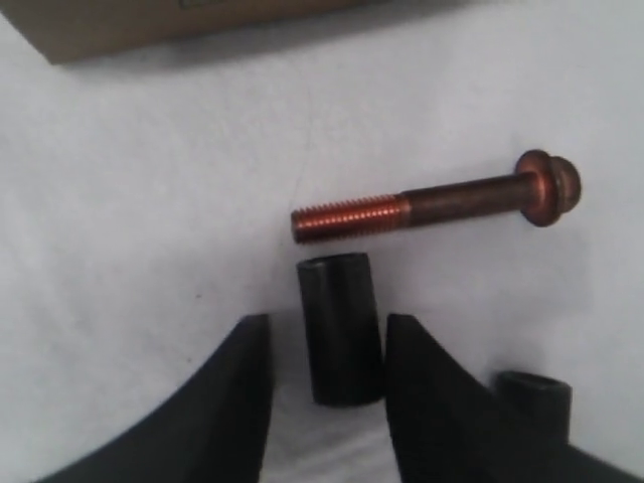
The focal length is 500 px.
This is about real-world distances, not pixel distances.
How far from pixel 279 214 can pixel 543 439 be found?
3.25 inches

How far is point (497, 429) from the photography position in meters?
0.07

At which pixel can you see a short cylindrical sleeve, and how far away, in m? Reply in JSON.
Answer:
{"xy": [341, 333], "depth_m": 0.118}

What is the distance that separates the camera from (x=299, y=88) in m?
0.14

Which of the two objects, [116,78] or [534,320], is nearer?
[116,78]

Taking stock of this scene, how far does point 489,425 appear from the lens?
0.07 metres

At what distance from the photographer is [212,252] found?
12.8 cm

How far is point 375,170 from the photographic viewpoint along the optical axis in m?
0.14

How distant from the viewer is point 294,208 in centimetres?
13.3

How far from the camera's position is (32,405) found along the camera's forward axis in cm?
11.7

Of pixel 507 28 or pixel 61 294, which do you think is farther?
pixel 507 28

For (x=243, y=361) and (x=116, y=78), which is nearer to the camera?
(x=243, y=361)

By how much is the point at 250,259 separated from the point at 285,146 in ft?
0.10

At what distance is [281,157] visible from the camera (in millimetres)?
133

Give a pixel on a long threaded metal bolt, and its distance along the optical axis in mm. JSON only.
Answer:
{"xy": [433, 201], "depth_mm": 131}

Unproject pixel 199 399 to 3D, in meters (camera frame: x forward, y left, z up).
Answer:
(0.080, 0.020, -0.029)

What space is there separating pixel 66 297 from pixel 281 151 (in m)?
0.06

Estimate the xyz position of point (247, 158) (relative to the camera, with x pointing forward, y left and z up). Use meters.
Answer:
(0.132, 0.020, 0.016)

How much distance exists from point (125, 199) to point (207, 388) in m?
0.06
